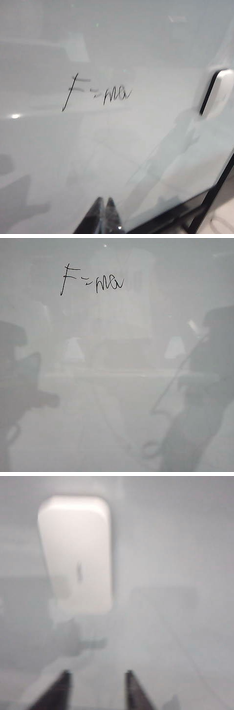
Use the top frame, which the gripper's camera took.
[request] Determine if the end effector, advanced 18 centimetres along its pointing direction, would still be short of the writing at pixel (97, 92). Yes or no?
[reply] yes
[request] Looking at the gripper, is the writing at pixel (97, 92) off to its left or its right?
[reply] left
